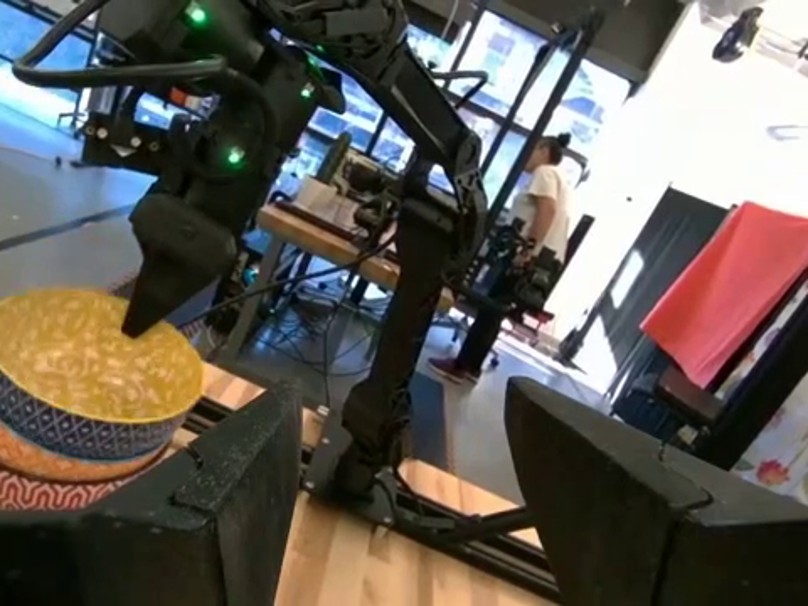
how long the red cloth at column 744, row 270 in real life
(A) 163 cm (B) 105 cm
B
The yellow patterned bowl at column 90, row 389 and the red cloth at column 744, row 270: which is further from the camera?
(A) the yellow patterned bowl (B) the red cloth
B
